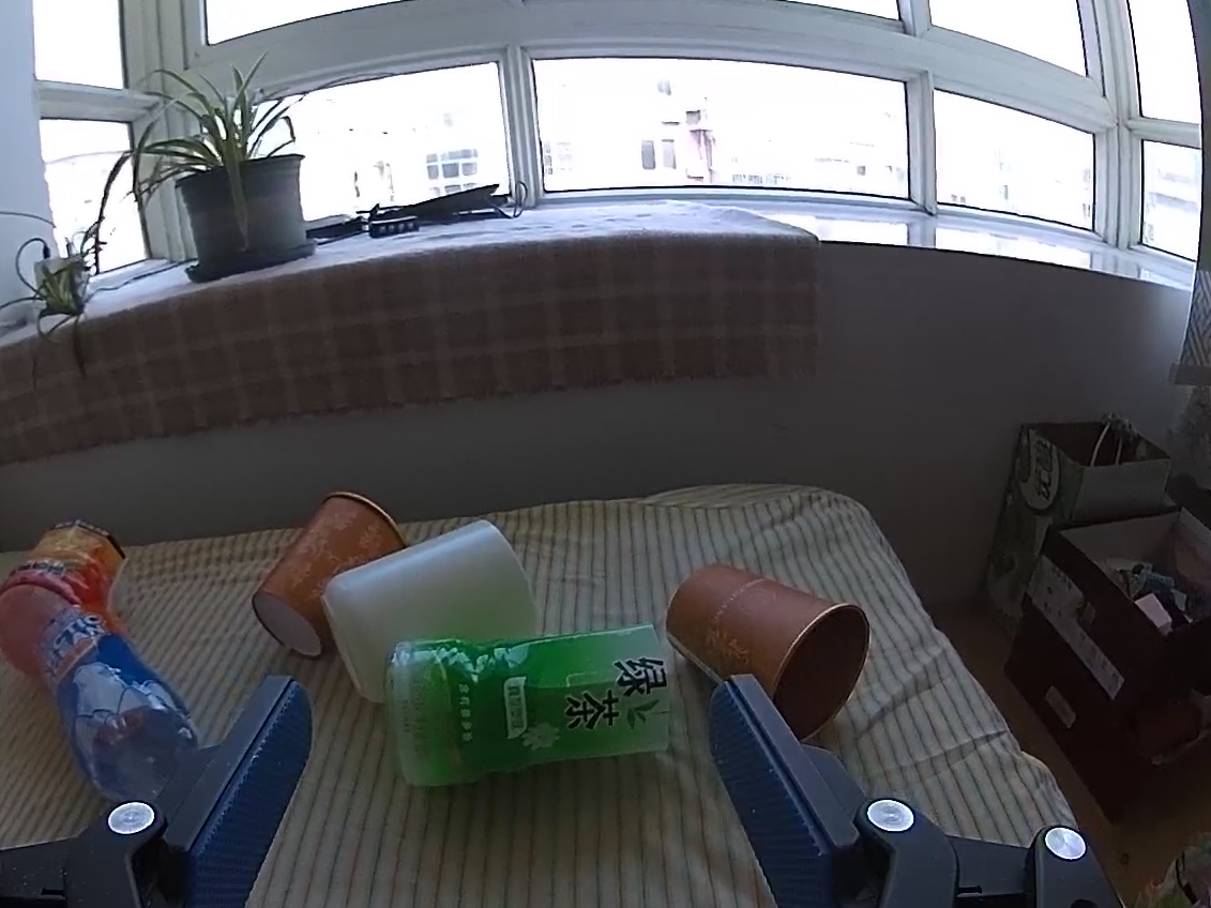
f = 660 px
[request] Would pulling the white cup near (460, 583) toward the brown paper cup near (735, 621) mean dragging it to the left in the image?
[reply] no
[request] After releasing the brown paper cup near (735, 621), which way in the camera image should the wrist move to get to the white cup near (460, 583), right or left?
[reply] left
